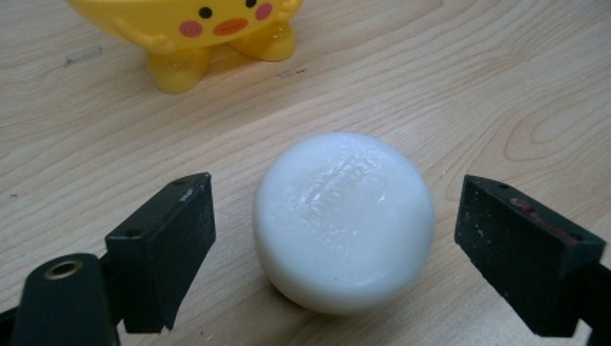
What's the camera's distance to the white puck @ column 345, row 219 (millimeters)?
roughly 104 millimeters
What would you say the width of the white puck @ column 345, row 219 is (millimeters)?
roughly 62 millimeters
